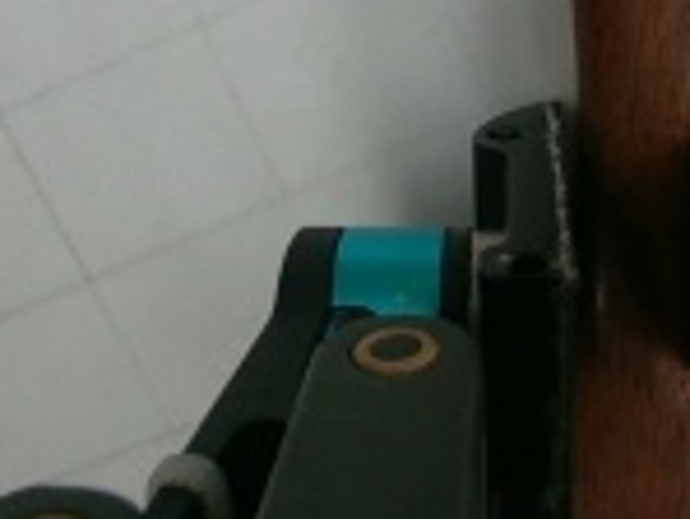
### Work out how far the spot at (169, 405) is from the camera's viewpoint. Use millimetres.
Somewhere near 119 millimetres.

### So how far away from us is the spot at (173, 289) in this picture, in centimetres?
Depth: 11.4 centimetres.

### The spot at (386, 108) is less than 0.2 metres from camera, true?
Yes.

